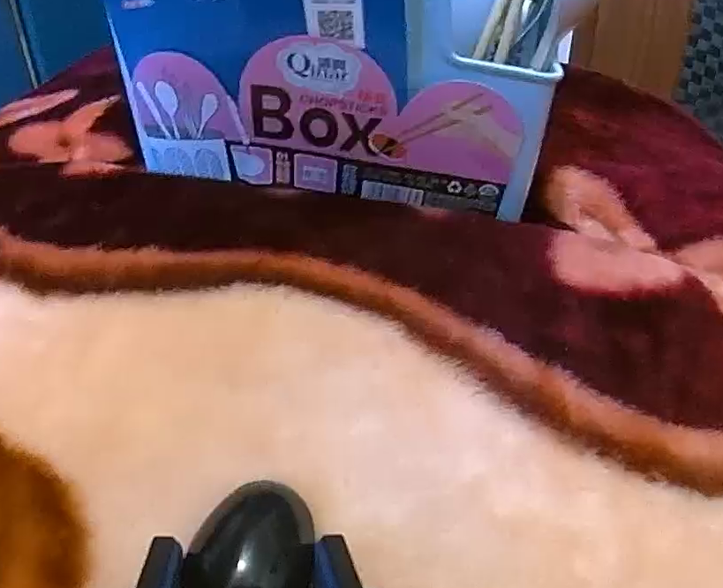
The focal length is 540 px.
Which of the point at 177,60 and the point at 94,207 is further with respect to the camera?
the point at 94,207

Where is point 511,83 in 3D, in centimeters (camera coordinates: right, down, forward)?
(6.0, -8.2, 19.3)

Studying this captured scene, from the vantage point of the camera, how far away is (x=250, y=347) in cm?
16.3

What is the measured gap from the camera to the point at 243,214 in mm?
220

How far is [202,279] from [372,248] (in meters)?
0.064

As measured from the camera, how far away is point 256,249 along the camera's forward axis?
20.1 cm

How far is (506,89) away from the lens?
0.195 m

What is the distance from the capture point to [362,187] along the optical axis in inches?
9.27

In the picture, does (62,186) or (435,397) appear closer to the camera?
(435,397)

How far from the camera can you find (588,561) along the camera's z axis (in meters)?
0.118

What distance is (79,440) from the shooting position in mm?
133

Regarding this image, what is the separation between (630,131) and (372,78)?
250 millimetres

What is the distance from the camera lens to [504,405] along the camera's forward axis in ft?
0.502

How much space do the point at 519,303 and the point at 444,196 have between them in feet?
0.216

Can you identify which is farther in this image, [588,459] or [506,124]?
[506,124]

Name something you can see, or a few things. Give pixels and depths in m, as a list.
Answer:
- utensil box (332, 95): 0.202 m
- black spoon (252, 563): 0.099 m
- plush blanket (420, 404): 0.151 m

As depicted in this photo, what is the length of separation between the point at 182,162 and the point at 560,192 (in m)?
0.193

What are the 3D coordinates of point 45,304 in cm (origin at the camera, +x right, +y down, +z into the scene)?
(-11.4, 0.0, 17.5)
